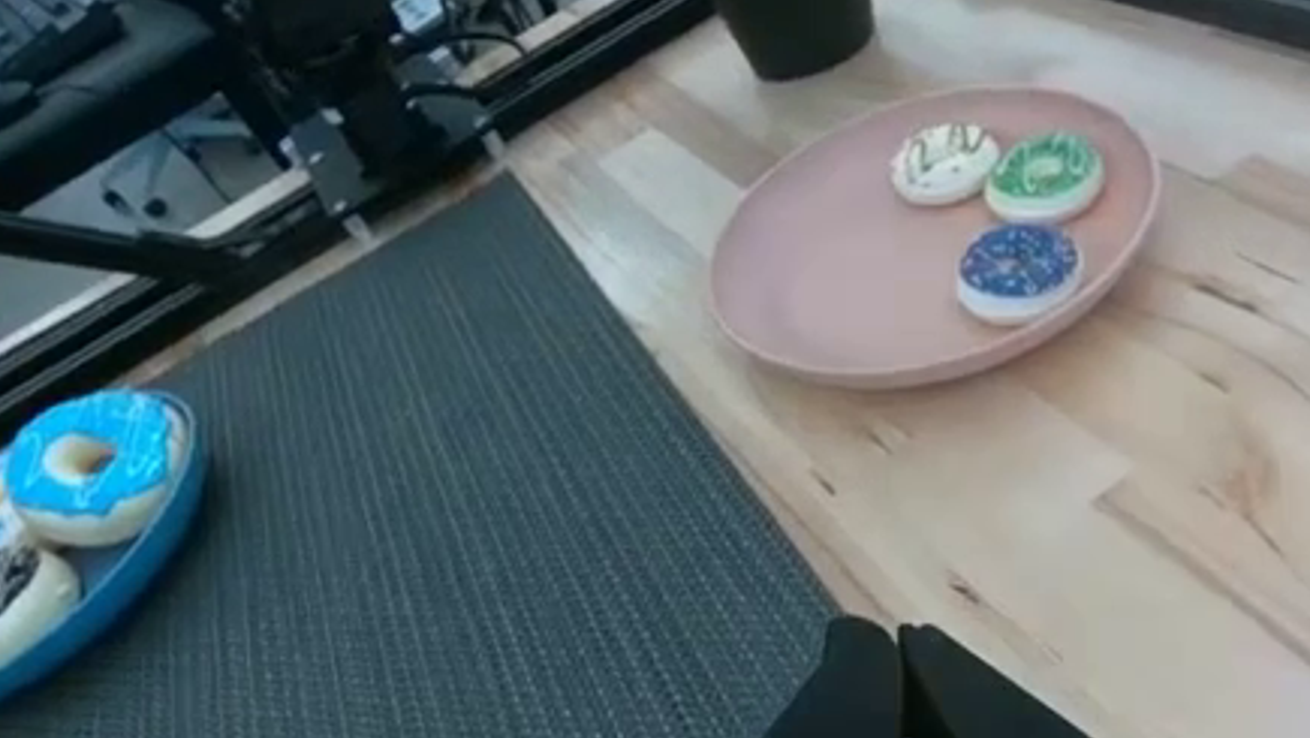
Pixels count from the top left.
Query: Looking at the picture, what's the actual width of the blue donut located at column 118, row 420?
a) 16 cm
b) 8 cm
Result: b
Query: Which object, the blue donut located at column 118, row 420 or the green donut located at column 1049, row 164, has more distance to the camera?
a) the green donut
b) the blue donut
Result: b
